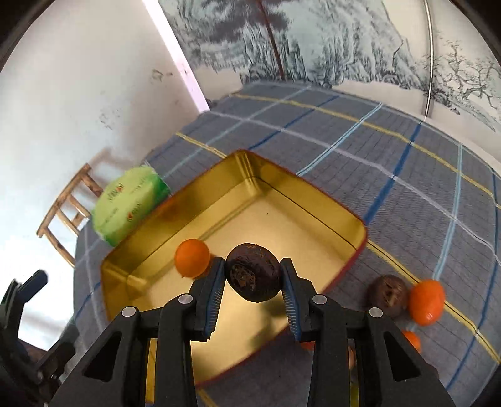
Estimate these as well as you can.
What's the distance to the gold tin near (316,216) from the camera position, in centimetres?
19.4
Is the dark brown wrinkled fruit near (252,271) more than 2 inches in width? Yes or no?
no
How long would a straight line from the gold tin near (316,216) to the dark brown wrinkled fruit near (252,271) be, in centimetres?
11.7
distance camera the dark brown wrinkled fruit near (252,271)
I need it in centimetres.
10.3
